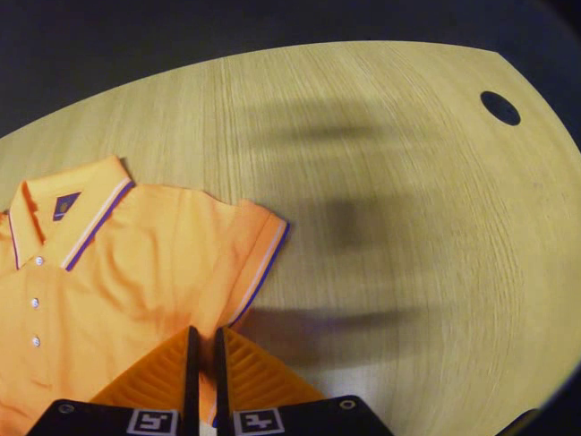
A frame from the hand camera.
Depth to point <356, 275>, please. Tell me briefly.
About 18.3 centimeters from the camera.

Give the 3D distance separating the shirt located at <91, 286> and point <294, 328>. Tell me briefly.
About 16.1 centimeters apart.

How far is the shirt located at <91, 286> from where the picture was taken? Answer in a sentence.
I'd say 18.3 centimeters.

